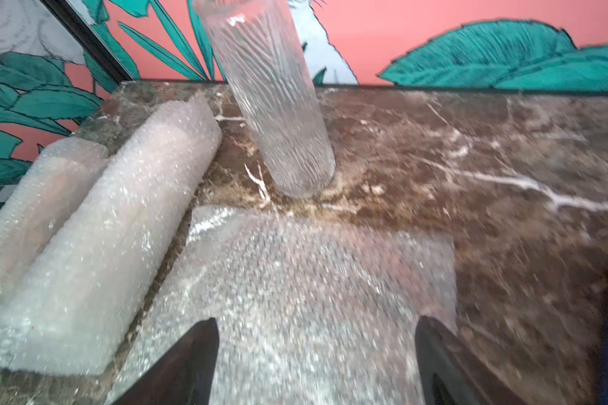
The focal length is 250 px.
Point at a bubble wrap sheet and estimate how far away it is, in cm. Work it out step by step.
Position in the image: (317, 297)
Opposite edges: (152, 306), (454, 310)
Apparent size = sqrt((454 - 152)^2 + (310 - 306)^2) = 302 px
True size: about 30.9 cm
Depth = focal length * true size / apparent size = 250 * 30.9 / 302 = 25.6 cm
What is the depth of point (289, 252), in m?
0.28
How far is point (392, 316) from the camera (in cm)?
22.4
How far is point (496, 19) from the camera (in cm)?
30.6
